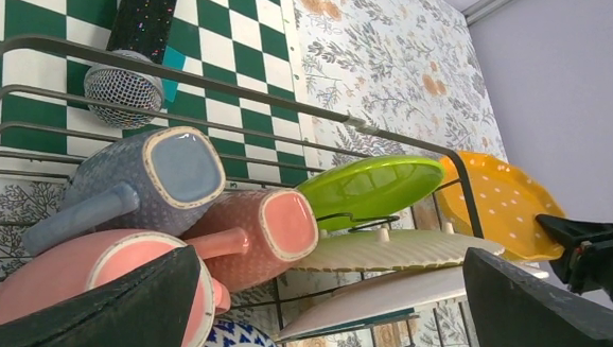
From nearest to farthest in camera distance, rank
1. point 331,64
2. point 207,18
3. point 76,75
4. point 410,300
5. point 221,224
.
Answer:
point 410,300 < point 221,224 < point 76,75 < point 207,18 < point 331,64

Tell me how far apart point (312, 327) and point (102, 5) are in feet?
0.963

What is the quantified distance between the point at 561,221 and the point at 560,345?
0.562 meters

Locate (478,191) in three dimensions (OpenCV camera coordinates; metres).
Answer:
(0.233, 0.024, 0.602)

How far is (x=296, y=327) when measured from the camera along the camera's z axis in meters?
0.285

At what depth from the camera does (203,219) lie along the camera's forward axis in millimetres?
287

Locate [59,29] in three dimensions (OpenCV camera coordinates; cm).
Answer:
(-17.5, -10.2, 34.0)

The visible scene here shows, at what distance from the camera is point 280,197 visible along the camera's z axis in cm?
27.5

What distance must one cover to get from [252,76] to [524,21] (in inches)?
27.60

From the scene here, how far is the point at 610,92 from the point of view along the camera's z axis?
787 millimetres

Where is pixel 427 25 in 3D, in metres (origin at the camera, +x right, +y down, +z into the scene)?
(0.218, -0.263, 0.818)

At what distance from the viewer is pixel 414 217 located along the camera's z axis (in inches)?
22.72

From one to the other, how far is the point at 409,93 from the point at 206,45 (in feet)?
1.155

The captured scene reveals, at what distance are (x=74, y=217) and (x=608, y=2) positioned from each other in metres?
0.937

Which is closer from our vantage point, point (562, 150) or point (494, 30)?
point (562, 150)

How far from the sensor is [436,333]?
1.729 feet

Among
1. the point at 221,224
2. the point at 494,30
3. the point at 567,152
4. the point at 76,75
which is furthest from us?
the point at 494,30

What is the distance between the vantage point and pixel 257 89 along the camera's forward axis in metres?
0.459

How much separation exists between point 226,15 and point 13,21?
19.4 cm

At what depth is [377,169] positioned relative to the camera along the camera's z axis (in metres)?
0.326

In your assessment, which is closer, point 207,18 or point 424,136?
point 207,18

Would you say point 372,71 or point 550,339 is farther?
point 372,71

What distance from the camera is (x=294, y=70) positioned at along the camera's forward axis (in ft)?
1.669
